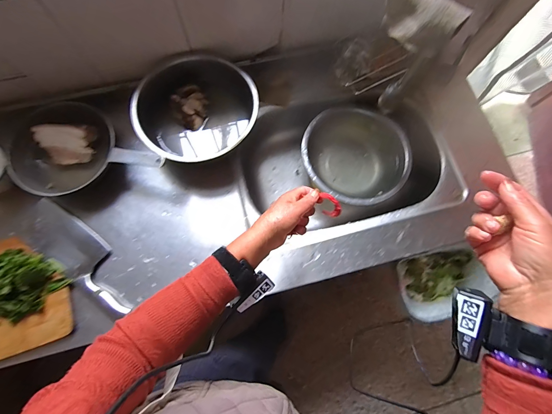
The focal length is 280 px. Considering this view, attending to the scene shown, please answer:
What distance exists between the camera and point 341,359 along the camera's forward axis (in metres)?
1.272

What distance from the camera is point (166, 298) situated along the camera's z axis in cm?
35.6

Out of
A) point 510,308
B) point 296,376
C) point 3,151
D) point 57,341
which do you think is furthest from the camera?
point 296,376

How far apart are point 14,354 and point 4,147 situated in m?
0.407

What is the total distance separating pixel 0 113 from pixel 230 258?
2.292 feet

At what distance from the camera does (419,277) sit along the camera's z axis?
0.766 m

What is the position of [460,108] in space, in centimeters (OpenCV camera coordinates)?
(47.1, -25.1, 71.5)

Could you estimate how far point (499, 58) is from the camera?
1.269 metres

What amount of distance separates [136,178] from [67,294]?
26.6cm

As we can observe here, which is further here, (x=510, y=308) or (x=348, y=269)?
(x=348, y=269)

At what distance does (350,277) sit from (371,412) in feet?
1.881

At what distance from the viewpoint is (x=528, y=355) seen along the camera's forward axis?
255 millimetres

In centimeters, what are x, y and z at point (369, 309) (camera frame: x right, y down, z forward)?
(44.2, 48.4, 132.0)

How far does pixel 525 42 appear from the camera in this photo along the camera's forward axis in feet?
3.816

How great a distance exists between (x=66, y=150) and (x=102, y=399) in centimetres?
52.2

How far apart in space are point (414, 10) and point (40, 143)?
2.451 ft

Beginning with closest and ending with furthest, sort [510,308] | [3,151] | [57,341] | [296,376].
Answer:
1. [510,308]
2. [57,341]
3. [3,151]
4. [296,376]

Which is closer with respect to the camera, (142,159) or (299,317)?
(142,159)

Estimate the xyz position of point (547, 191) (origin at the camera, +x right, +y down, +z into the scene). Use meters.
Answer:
(1.585, -0.092, 1.634)

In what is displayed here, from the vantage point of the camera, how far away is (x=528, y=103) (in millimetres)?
1793

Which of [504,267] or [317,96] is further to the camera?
[317,96]

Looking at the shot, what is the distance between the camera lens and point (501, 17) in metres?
0.760

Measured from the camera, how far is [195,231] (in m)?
0.592
